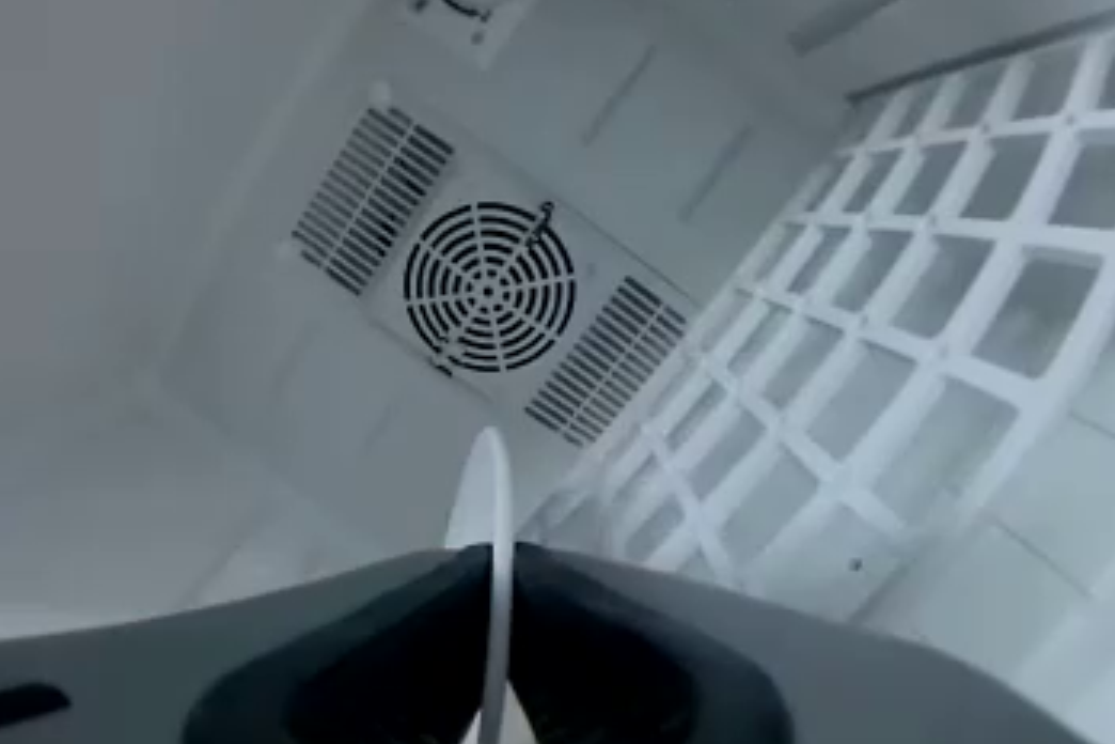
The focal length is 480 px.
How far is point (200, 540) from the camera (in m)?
0.201
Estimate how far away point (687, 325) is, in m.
0.231
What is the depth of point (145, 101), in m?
0.137
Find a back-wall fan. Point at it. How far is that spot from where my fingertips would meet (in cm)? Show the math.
Where the fingertips would meet: pixel (478, 536), depth ≈ 10.7 cm
Back-wall fan: pixel (488, 290), depth ≈ 22.7 cm
Ahead = object depth − fingertip depth = 22.7 − 10.7 = 12.0 cm
Right of the fingertips ≈ -0.2 cm
Down from the fingertips ≈ -6.2 cm
Distance = √(ahead² + right² + down²) = √(12.0² + (-0.2)² + (-6.2)²) = 13.5 cm
